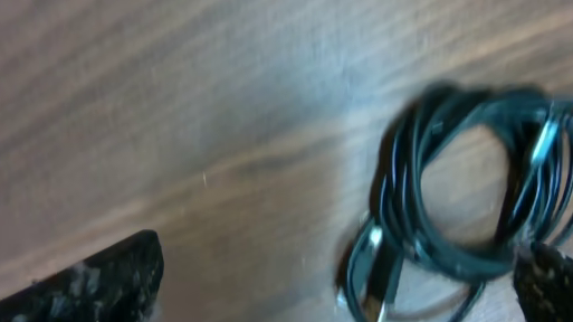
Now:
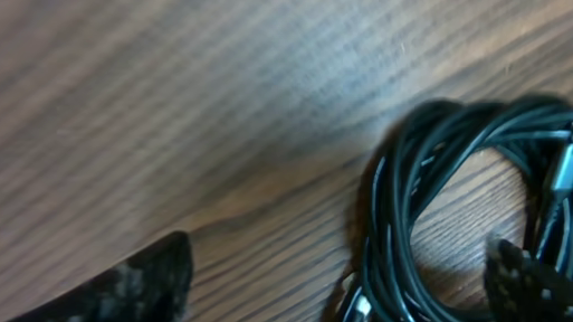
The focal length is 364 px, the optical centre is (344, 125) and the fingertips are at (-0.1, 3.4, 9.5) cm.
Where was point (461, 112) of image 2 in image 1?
[464, 93]
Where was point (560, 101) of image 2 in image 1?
[541, 91]
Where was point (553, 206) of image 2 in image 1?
[529, 173]
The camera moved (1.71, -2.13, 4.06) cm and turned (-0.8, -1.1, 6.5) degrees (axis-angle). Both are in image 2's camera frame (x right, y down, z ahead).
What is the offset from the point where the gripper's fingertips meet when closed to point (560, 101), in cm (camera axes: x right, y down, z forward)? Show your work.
Match in image 1: (541, 91)
Lens distortion: small
Without the rotation = (541, 91) rotated by (0.8, 1.1, -6.5) degrees = (545, 63)
Parallax in y = 63 - 101 = -38 px
Pixels from centre = 63 - 125 = -62 px
Depth = (focal length * move down - pixels from centre * move ahead) / parallax = (364 * (-2.13) - (-62) * 4.06) / (-38) = (-775.32 - (-251.72)) / (-38) = -523.6 / (-38) = 13.8 cm
Right of the camera = (x - centre x) * depth / focal length = (560 - 344) * 13.8 / 364 = 8.2 cm
Down from the camera = (y - centre y) * depth / focal length = (101 - 125) * 13.8 / 364 = -0.9 cm
From the fingertips = (right, down, depth) - fingertips = (8.2, -0.9, 13.8) - (-0.1, 3.4, 9.5) = (8.3, -4.3, 4.3) cm
Between the fingers? no
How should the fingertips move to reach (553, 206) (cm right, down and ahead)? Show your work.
Match in image 1: (529, 173)
Lens distortion: small
Without the rotation = (529, 173) rotated by (0.8, 1.1, -6.5) degrees = (542, 146)
Parallax in y = 146 - 206 = -60 px
Pixels from centre = 146 - 125 = 21 px
Depth = (focal length * move down - pixels from centre * move ahead) / parallax = (364 * (-2.13) - 21 * 4.06) / (-60) = (-775.32 - 85.26) / (-60) = -860.58 / (-60) = 14.3 cm
Right of the camera = (x - centre x) * depth / focal length = (553 - 344) * 14.3 / 364 = 8.2 cm
Down from the camera = (y - centre y) * depth / focal length = (206 - 125) * 14.3 / 364 = 3.2 cm
From the fingertips = (right, down, depth) - fingertips = (8.2, 3.2, 14.3) - (-0.1, 3.4, 9.5) = (8.3, -0.2, 4.8) cm
Between the fingers? no
